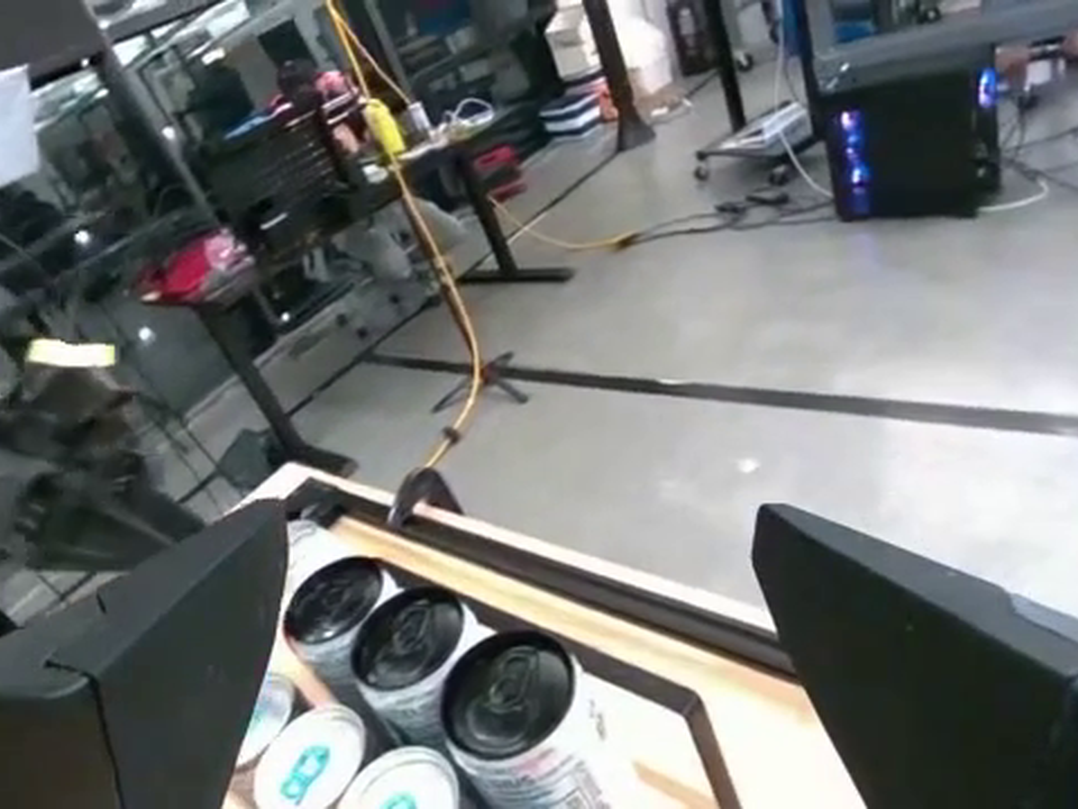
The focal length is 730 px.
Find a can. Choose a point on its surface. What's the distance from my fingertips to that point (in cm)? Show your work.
Where the fingertips would meet: at (540, 528), depth ≈ 10.9 cm
Can: at (524, 722), depth ≈ 25.5 cm
Forward = object depth - fingertip depth = 25.5 - 10.9 = 14.6 cm
Right of the fingertips ≈ 0.9 cm
Down from the fingertips ≈ 9.3 cm
Total distance = √(forward² + right² + down²) = √(14.6² + 0.9² + 9.3²) = 17.3 cm
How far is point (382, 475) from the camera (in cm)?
253.7
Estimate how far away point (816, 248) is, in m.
2.626
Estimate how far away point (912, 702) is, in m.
0.075
